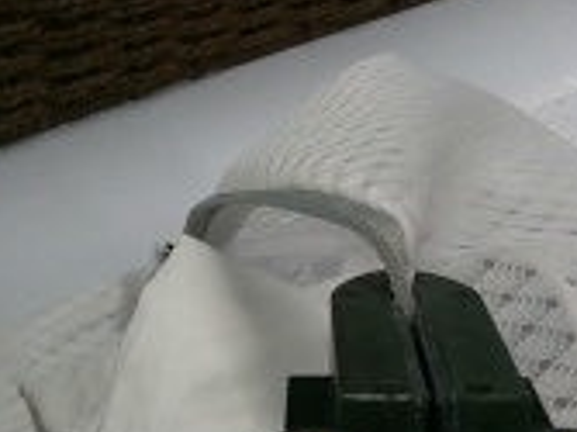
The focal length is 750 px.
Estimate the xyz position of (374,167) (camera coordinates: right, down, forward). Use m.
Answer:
(0.018, -0.010, 0.159)

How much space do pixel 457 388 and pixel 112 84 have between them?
0.798ft

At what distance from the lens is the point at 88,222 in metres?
0.254

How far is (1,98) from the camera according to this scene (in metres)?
0.271

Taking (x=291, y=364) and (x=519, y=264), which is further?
(x=519, y=264)

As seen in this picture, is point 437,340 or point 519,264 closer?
point 437,340

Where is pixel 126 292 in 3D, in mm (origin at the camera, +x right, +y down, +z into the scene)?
(-48, 23, 228)

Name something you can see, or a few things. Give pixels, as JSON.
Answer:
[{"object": "grey zipper tape", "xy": [309, 212]}]

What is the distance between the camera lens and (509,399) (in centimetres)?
7.5

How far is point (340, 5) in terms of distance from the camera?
1.114ft

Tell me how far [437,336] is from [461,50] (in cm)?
27.5

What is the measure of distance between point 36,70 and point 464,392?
23.4 cm

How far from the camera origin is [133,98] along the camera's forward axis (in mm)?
304

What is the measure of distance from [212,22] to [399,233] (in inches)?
8.05

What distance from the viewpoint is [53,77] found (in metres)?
0.280

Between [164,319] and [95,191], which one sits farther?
[95,191]

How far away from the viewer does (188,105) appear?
306 mm

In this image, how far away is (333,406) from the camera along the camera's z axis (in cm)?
8.5
